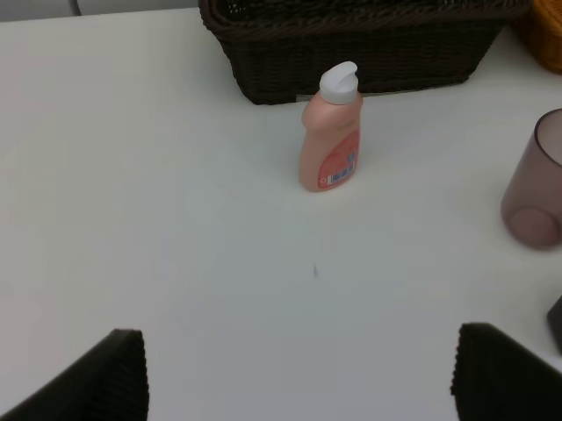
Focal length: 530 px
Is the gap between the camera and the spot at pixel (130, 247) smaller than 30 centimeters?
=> No.
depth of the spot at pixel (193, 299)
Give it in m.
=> 0.420
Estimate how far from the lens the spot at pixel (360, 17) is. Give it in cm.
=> 45.7
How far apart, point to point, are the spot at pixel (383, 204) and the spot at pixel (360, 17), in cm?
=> 16.3
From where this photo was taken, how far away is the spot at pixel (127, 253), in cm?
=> 44.7
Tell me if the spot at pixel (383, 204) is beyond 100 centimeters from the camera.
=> No.
